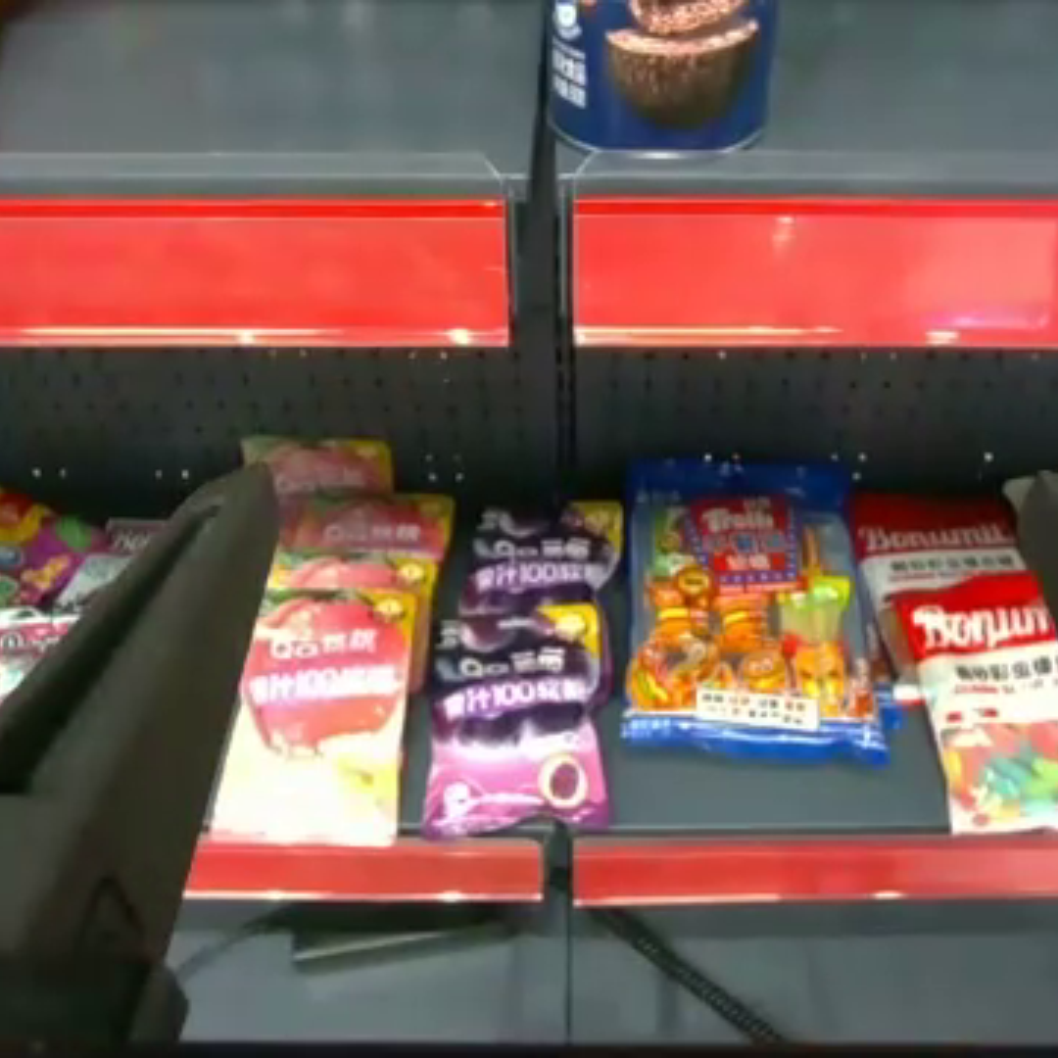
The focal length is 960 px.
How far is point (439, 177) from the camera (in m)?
0.26
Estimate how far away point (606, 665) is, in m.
0.63
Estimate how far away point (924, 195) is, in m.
0.26
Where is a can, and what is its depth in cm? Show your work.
Position in the image: (659, 60)
Opposite edges: (551, 77), (768, 77)
Apparent size = 768 − 551 = 217 px
Physical size ≈ 6.1 cm
Distance from the camera = focal length × physical size ÷ apparent size = 960 × 6.1 ÷ 217 = 27.0 cm
